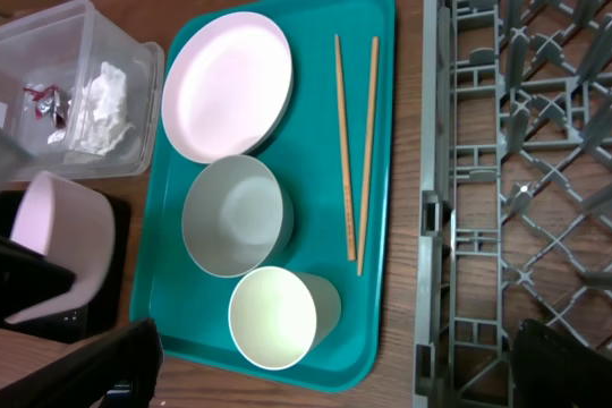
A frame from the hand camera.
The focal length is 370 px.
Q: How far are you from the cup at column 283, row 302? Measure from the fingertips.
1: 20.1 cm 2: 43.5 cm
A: 1: 20.1 cm
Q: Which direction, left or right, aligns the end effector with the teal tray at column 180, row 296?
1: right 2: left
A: 2: left
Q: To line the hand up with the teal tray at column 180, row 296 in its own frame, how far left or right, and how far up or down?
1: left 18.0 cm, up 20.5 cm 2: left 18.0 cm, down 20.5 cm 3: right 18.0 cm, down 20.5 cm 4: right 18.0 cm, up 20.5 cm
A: 2: left 18.0 cm, down 20.5 cm
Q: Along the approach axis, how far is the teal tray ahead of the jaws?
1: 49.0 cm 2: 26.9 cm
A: 2: 26.9 cm
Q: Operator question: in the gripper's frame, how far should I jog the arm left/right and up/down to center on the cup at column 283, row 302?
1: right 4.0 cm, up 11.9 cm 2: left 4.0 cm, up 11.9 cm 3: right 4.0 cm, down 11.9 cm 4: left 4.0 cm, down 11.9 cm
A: 4: left 4.0 cm, down 11.9 cm
